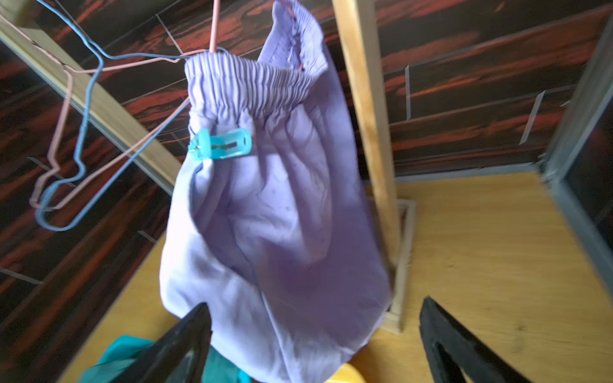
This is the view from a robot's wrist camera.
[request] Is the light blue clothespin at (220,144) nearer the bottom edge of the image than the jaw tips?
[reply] no
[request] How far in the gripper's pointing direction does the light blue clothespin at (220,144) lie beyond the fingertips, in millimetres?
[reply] 77 millimetres
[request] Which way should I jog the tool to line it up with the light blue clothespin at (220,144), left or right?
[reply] left
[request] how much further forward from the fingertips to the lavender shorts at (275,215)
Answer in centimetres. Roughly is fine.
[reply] 8 centimetres
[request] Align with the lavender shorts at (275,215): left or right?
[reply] left
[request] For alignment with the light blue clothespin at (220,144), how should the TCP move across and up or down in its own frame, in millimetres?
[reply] left by 61 millimetres, up by 50 millimetres
